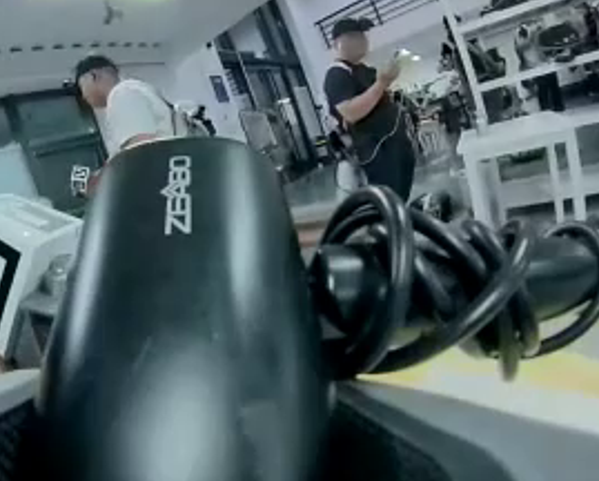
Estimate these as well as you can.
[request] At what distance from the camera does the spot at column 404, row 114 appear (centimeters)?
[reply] Roughly 201.9 cm.
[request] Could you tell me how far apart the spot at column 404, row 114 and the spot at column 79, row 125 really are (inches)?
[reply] Roughly 142.9 in.
